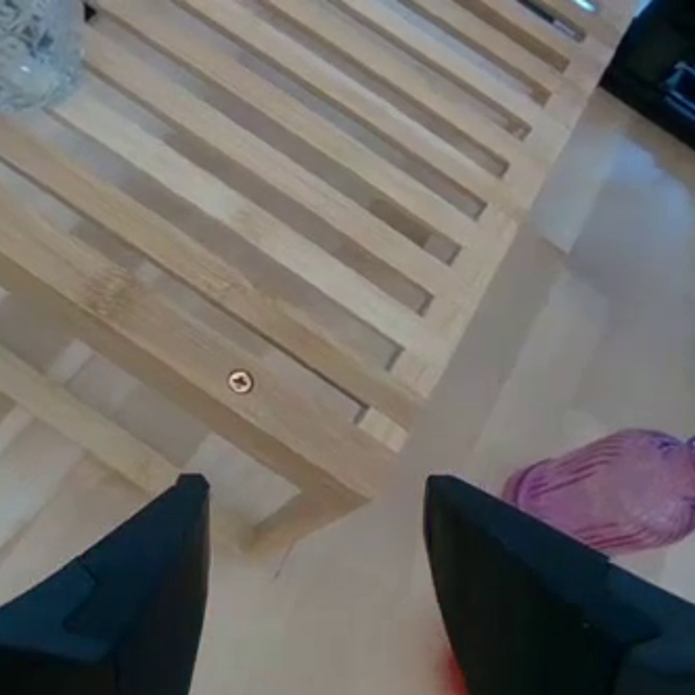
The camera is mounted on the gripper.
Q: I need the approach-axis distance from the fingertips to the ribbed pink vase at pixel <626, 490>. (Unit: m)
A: 0.199m
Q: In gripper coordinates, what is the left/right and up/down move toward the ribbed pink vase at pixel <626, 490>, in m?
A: 0.174m right and 0.108m down
